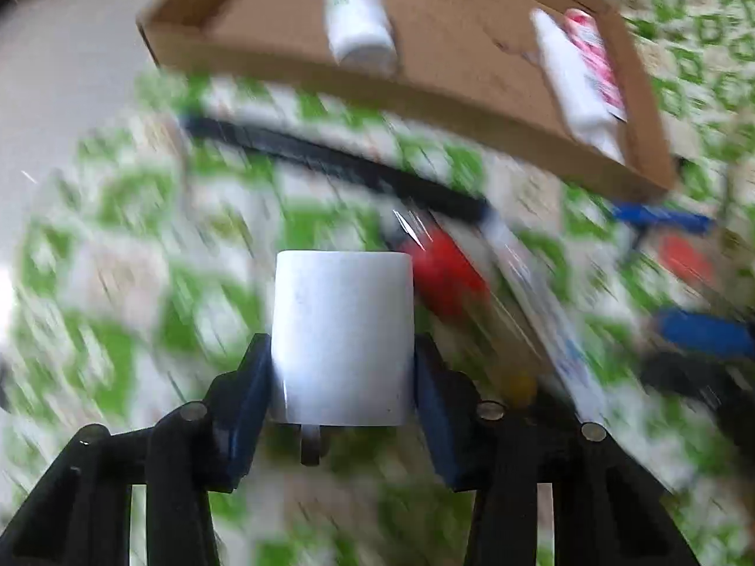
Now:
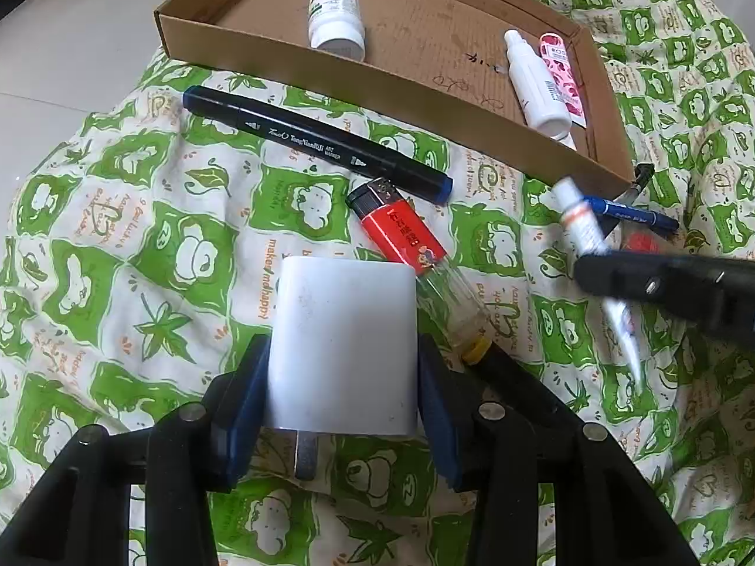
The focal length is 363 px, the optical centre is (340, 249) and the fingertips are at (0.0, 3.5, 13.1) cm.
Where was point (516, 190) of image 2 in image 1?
[554, 201]
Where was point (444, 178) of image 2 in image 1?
[480, 197]
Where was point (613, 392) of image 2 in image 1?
[648, 408]
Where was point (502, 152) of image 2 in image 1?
[539, 158]
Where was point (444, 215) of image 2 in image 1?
[482, 240]
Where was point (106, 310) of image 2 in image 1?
[131, 383]
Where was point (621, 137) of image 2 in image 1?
[660, 137]
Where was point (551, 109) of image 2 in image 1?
[588, 107]
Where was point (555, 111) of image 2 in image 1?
[592, 109]
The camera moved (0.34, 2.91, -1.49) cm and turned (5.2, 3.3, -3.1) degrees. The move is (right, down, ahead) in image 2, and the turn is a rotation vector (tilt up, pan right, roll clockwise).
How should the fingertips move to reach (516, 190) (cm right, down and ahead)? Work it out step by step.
Same point in image 1: (554, 201)
Lens distortion: noticeable, but triangulation still works here
With the camera's turn undone = (554, 201) rotated by (-5.2, -3.3, 3.1) degrees = (527, 246)
Shift in y = 246 − 190 = 56 px
Pixels from centre = 246 − 249 = -3 px
Depth = (focal length × move down − pixels from centre × move ahead) ÷ shift = (363 × 2.91 − (-3) × (-1.49)) ÷ 56 = (1056.33 − 4.47) ÷ 56 = 1051.86 ÷ 56 = 18.8 cm
Right of the camera ≈ 10.0 cm
Down from the camera ≈ -3.4 cm
Offset = (right, down, depth) − fingertips = (10.0, -3.4, 18.8) − (0.0, 3.5, 13.1) = (10.0, -6.9, 5.7) cm
Between the fingers? no
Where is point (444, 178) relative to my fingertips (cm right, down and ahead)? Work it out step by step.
Same point in image 1: (480, 197)
Lens distortion: small
With the camera's turn undone = (480, 197) rotated by (-5.2, -3.3, 3.1) degrees = (457, 238)
Shift in y = 238 − 178 = 60 px
Pixels from centre = 238 − 249 = -11 px
Depth = (focal length × move down − pixels from centre × move ahead) ÷ shift = (363 × 2.91 − (-11) × (-1.49)) ÷ 60 = (1056.33 − 16.39) ÷ 60 = 1039.94 ÷ 60 = 17.3 cm
Right of the camera ≈ 5.2 cm
Down from the camera ≈ -3.6 cm
Offset = (right, down, depth) − fingertips = (5.2, -3.6, 17.3) − (0.0, 3.5, 13.1) = (5.2, -7.1, 4.2) cm
Between the fingers? no
